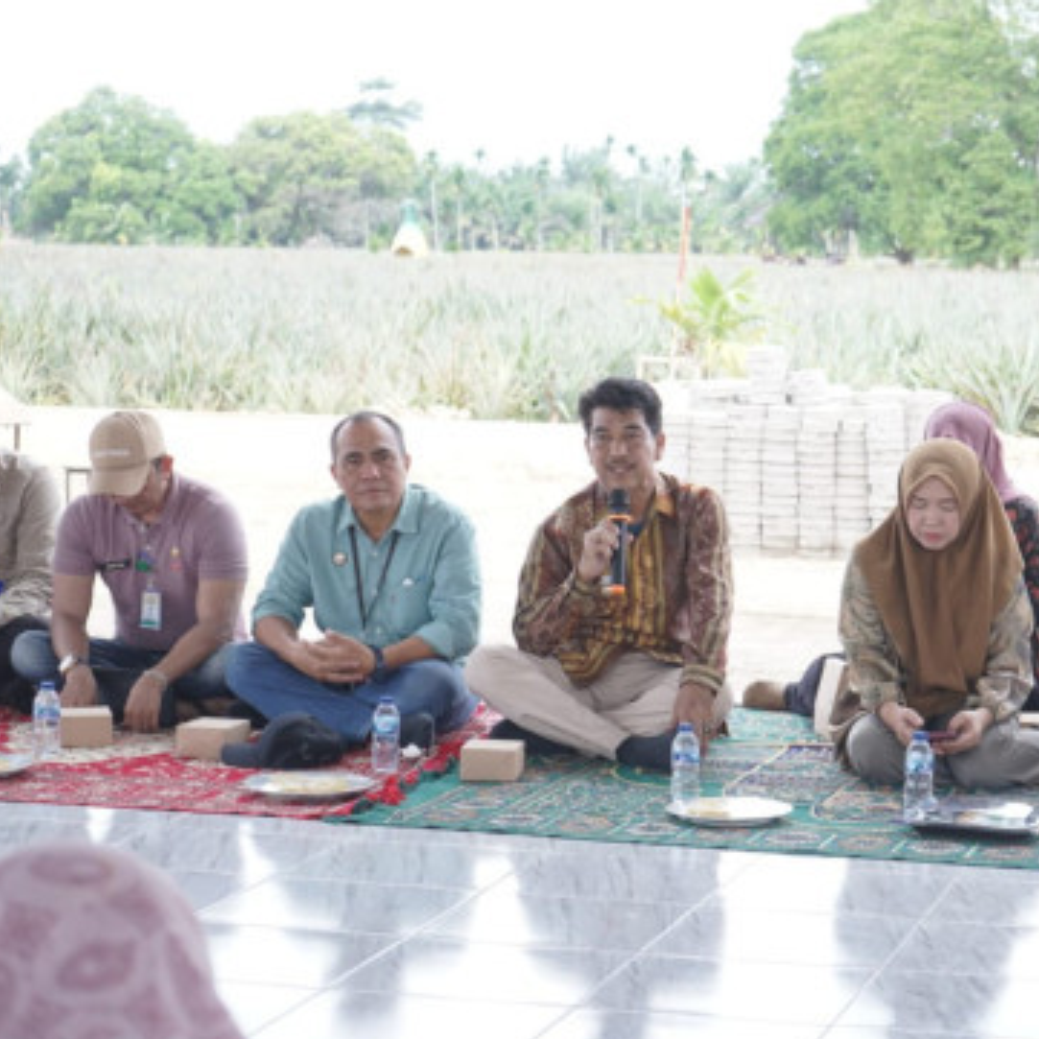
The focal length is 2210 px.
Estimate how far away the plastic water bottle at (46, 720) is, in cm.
528.9
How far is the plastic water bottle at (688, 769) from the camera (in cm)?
485.2
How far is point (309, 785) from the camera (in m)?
4.83
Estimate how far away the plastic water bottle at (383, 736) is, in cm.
506.2
